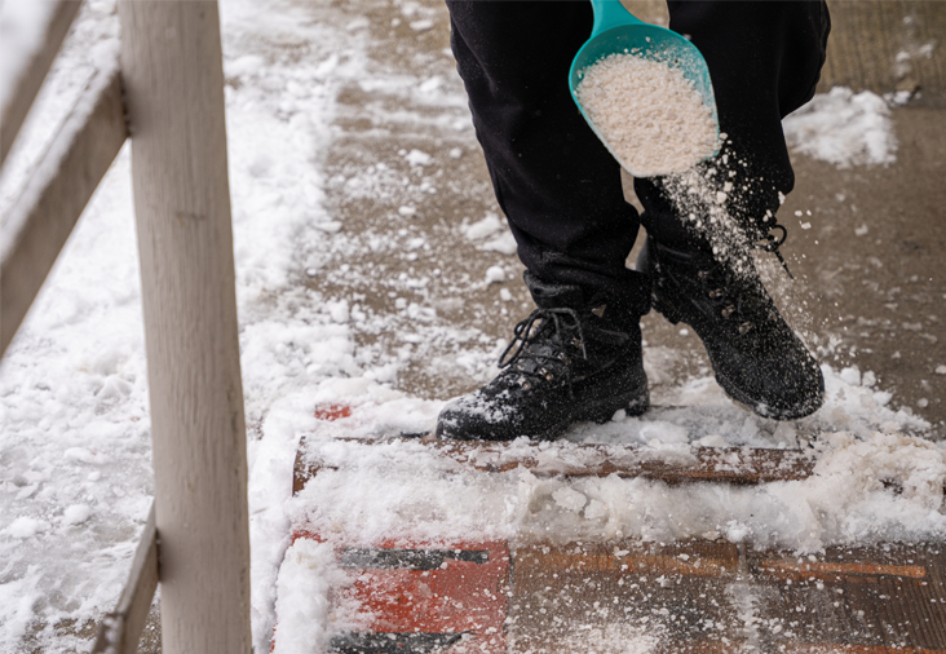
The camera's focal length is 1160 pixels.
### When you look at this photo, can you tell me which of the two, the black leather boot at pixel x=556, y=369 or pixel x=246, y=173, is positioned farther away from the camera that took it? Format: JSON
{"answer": "pixel x=246, y=173"}

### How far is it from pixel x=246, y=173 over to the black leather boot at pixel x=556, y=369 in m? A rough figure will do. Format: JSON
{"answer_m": 0.8}

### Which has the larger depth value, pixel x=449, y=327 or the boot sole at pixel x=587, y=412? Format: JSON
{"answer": "pixel x=449, y=327"}

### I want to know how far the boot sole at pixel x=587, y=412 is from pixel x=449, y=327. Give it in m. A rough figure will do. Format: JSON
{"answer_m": 0.4}

